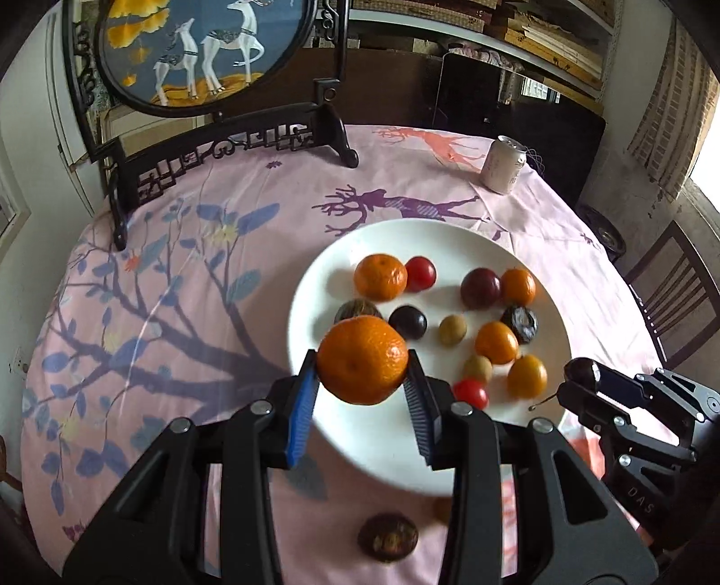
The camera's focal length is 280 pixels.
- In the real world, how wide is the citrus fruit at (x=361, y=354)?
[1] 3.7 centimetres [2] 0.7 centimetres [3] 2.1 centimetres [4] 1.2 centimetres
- 1
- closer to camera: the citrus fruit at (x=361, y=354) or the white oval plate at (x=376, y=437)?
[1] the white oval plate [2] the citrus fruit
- 2
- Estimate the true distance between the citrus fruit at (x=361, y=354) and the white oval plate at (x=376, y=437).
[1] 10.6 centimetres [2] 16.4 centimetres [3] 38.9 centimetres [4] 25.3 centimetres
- 1
